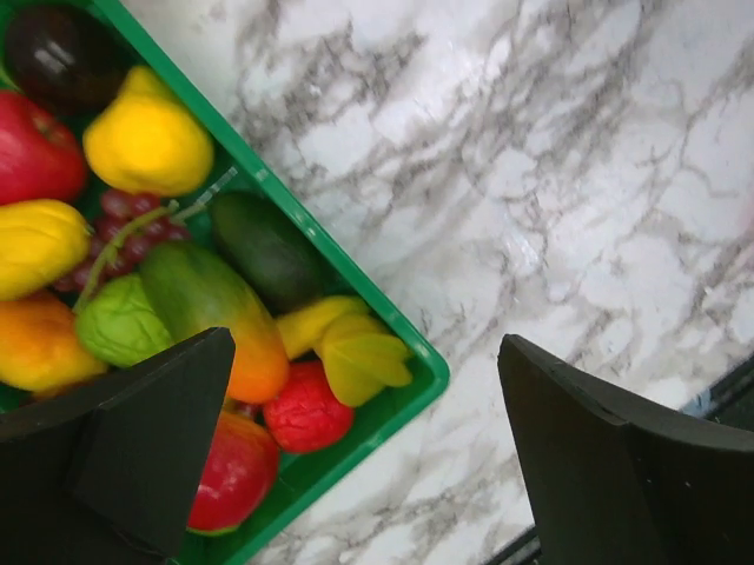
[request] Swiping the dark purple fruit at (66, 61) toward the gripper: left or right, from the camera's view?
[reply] Right
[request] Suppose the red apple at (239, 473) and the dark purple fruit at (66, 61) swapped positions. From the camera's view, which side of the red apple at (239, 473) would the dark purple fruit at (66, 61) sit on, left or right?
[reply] Right
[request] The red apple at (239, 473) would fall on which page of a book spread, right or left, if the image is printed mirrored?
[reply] Right
